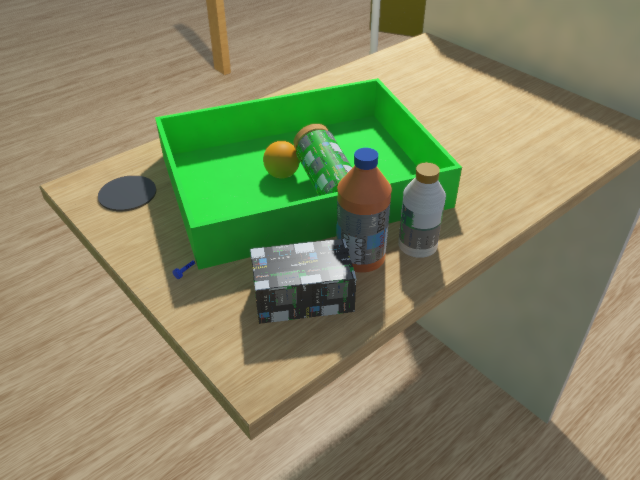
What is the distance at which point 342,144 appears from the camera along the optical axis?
108.6 cm

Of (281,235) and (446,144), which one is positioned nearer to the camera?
(281,235)

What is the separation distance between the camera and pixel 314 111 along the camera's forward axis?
110.8 cm

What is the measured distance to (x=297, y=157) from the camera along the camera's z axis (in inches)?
38.73

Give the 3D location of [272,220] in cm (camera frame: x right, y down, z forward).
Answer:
(-6.5, -2.7, 84.4)

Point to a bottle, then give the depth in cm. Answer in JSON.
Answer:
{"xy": [364, 211], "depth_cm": 77.9}

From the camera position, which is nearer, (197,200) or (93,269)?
(197,200)

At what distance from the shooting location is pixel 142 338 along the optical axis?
197.2cm

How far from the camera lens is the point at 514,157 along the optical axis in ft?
3.475

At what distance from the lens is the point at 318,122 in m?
1.125

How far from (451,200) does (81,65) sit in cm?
305.1

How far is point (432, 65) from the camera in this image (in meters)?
1.323

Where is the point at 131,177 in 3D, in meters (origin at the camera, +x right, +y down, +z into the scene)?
(-0.307, -0.102, 1.011)

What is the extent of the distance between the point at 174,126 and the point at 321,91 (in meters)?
0.261

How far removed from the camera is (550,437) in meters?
1.705

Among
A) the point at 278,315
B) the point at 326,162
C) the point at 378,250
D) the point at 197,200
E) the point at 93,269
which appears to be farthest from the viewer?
the point at 93,269

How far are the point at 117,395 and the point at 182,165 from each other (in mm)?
1031

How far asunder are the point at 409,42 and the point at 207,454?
3.852ft
